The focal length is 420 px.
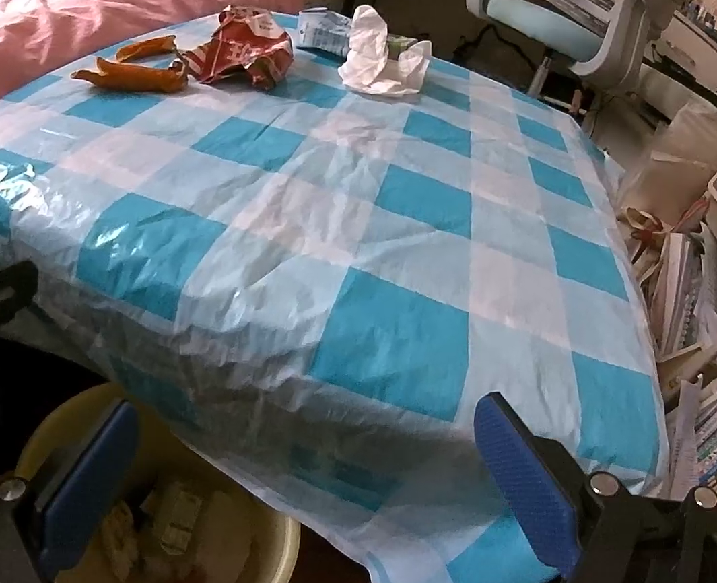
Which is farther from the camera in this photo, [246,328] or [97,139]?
[97,139]

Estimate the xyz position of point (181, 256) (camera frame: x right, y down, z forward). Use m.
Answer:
(-0.072, -0.014, 0.158)

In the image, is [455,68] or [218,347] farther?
[455,68]

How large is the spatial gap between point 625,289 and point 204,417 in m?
0.264

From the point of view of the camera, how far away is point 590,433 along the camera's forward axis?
147 mm

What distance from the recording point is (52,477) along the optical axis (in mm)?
61

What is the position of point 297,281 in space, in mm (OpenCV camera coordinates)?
(-24, -4, 166)

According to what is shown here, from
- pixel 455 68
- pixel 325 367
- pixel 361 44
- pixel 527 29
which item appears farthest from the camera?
pixel 527 29

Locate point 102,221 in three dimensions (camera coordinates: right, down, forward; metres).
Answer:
(-0.114, -0.032, 0.159)

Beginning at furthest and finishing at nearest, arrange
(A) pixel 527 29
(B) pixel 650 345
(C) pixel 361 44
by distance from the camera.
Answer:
(A) pixel 527 29, (C) pixel 361 44, (B) pixel 650 345

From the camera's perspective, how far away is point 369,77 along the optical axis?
0.353 metres

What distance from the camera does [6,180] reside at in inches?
6.29

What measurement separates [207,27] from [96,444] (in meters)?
0.490

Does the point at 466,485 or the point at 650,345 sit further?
the point at 650,345

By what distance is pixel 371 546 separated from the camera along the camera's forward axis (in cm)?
23.0

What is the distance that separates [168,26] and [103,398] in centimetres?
42.8

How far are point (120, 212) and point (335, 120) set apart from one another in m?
0.177

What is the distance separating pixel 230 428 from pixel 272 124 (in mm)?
194

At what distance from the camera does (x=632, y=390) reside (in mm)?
168

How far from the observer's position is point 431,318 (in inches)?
6.73

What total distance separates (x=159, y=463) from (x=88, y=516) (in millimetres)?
404

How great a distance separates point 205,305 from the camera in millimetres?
150

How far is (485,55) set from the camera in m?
1.333
